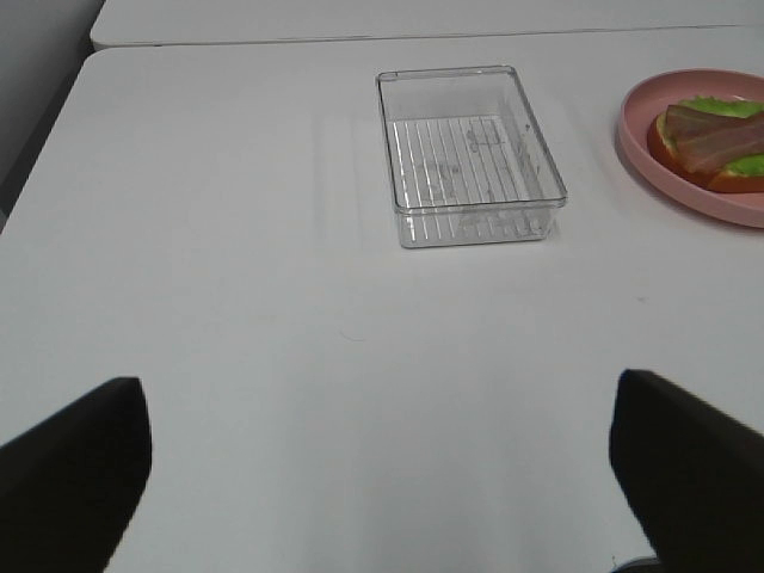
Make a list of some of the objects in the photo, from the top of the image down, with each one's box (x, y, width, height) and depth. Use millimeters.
pink plate: [618, 69, 146, 159]; 587 mm
sandwich: [647, 97, 117, 96]; 515 mm

